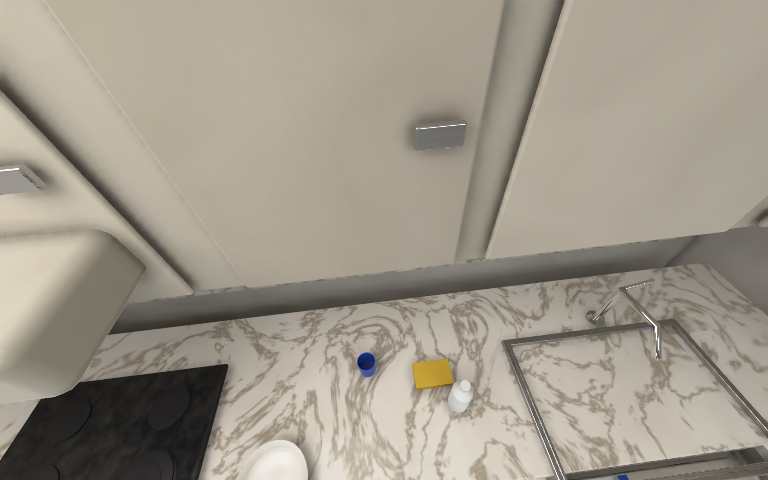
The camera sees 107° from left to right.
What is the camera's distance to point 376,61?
0.378 metres

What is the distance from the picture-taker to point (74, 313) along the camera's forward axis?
45.6 cm

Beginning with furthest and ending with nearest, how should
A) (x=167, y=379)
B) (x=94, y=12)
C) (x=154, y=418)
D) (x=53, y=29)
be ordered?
(x=167, y=379)
(x=154, y=418)
(x=53, y=29)
(x=94, y=12)

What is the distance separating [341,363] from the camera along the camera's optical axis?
3.731ft

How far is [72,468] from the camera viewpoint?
0.929m

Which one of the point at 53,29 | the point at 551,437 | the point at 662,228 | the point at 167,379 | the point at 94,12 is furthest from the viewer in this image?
the point at 167,379

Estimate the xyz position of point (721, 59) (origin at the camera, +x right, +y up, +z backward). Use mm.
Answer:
(502, 269, -423)

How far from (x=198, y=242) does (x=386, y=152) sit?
0.451m

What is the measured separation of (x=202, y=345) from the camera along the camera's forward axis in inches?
48.12

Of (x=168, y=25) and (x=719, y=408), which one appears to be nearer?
(x=168, y=25)

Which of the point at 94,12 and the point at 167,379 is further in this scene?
the point at 167,379

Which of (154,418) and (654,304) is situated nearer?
(154,418)

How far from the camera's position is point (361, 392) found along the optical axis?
41.72 inches

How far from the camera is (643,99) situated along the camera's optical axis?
0.455 meters

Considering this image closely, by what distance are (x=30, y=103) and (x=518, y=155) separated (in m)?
0.743

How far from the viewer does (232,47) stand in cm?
35.1

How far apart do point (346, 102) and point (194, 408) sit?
3.942 feet

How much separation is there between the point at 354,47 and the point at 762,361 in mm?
1747

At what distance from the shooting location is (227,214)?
0.532 metres

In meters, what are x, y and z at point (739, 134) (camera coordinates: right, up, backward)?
(0.655, 0.194, -0.523)

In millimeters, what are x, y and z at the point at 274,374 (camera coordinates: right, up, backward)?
(-432, -531, -1122)

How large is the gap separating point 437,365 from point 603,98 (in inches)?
37.64

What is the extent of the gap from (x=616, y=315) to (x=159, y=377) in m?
1.887
